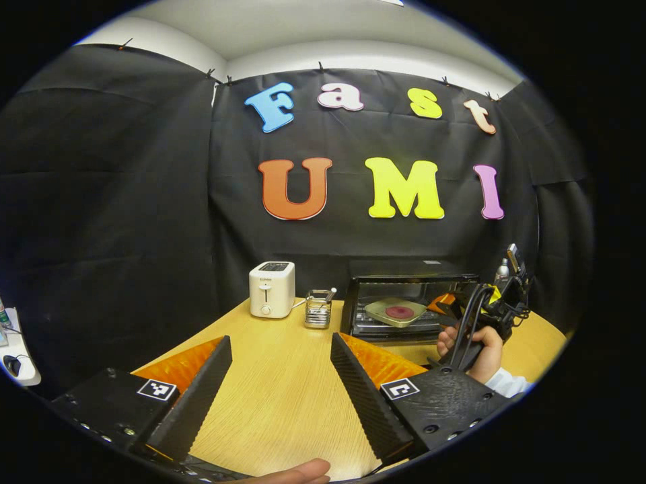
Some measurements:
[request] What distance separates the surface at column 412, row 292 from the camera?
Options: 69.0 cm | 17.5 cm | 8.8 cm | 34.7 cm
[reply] 69.0 cm
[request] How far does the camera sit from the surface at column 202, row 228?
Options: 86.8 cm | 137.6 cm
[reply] 86.8 cm
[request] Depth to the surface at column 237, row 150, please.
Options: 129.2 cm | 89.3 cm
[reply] 89.3 cm
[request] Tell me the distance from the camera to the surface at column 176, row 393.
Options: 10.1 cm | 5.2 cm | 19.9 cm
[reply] 5.2 cm
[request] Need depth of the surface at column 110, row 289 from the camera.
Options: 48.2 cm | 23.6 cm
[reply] 48.2 cm
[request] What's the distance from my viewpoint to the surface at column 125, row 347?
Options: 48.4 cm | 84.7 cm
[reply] 48.4 cm
